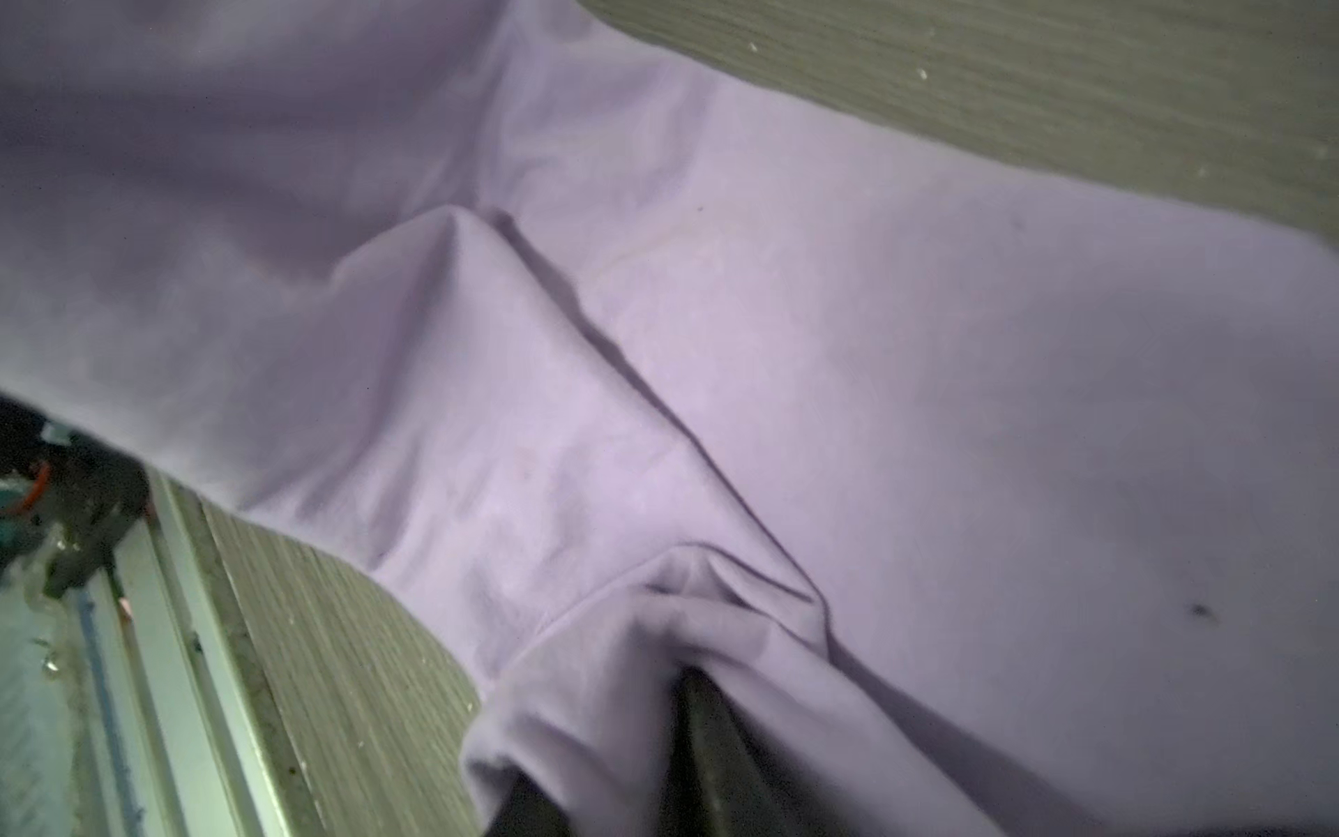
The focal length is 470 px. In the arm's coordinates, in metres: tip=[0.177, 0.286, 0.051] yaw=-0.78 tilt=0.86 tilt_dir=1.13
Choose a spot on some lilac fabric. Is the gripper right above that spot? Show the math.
Lilac fabric: at (634, 326)
Going straight down, the gripper lands at: (638, 688)
Offset right in the image ≈ -0.003 m
Offset up in the image ≈ 0.081 m
Image right, in the arm's axes = (cos(yaw), sin(yaw)) = (cos(-0.78), sin(-0.78)) = (0.711, -0.703)
Image up, in the arm's axes = (-sin(yaw), cos(yaw)) = (0.703, 0.711)
Move = offset right * image right + offset up * image up = -0.003 * (0.711, -0.703) + 0.081 * (0.703, 0.711) = (0.055, 0.060) m
Goal = tip + move = (0.177, 0.286) + (0.055, 0.060) = (0.232, 0.346) m
Distance to move = sqrt(0.055^2 + 0.060^2) = 0.081 m
Lined up (within 0.02 m)? 0.081 >= 0.02, so no
